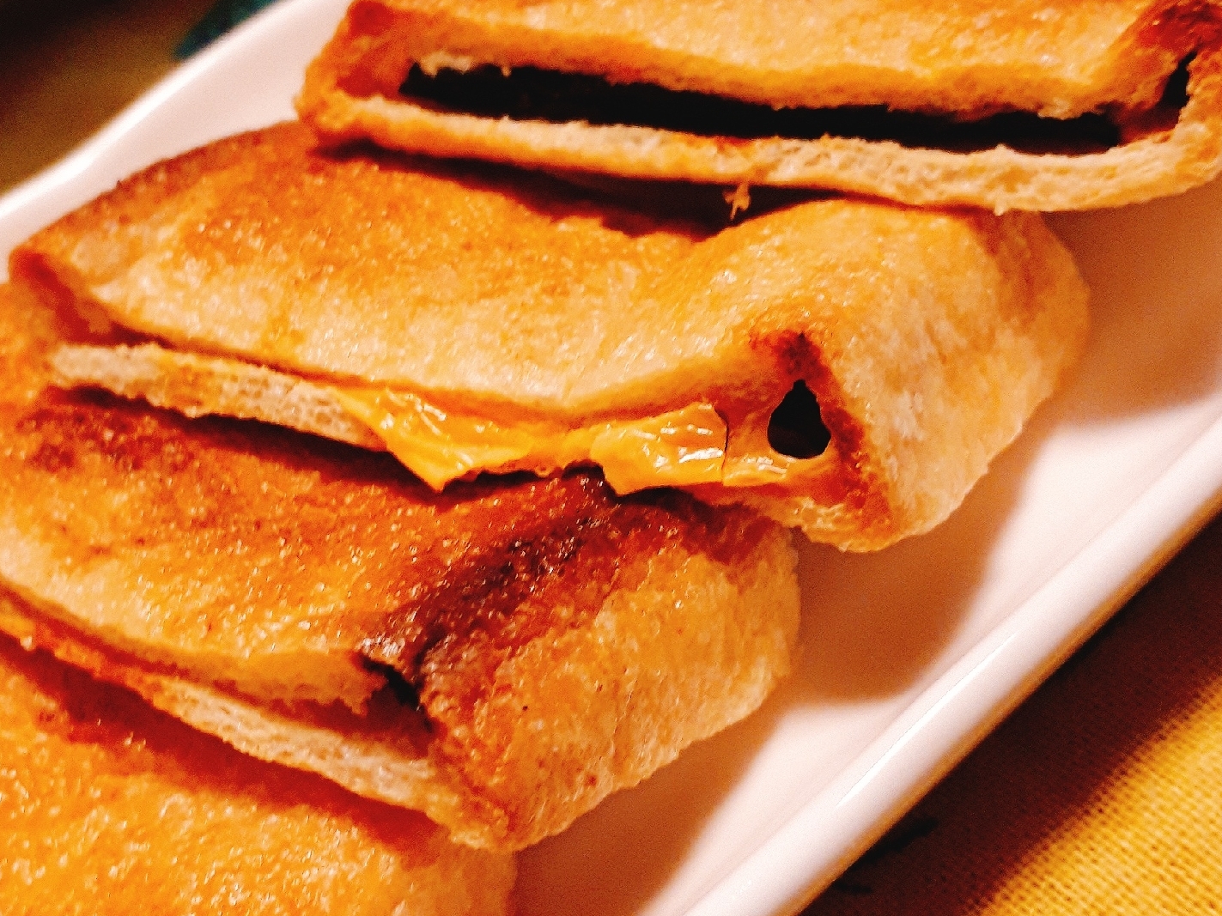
Input: The length of the fried tofu pouch @ (571, 325) is what?
a) 37 millimeters
b) 74 millimeters
Output: b
Input: Estimate how far the fried tofu pouch @ (571, 325) lies from the yellow melted cheese @ (559, 445) in the physical scene. (Unit: millimetres)
Output: 9 millimeters
